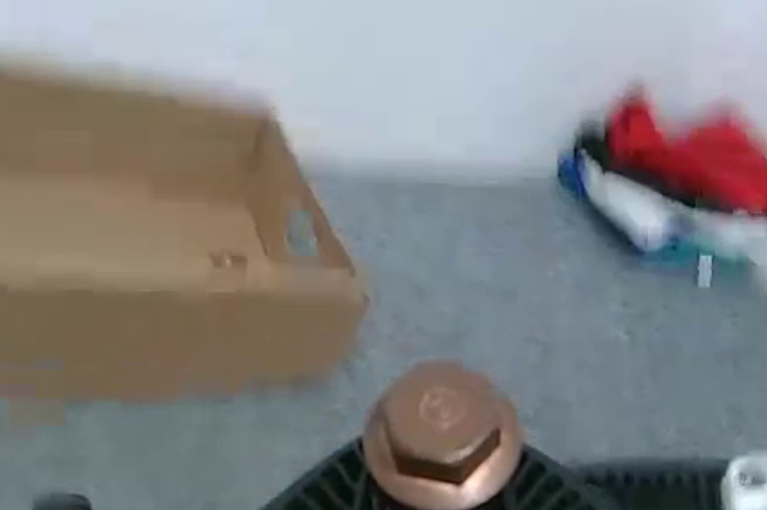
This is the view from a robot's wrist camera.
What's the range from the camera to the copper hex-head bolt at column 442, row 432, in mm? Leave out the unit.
113
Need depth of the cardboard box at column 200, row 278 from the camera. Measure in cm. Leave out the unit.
31.4
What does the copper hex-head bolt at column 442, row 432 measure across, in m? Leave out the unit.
0.021
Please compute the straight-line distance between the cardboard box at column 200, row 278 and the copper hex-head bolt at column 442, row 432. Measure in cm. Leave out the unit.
22.7
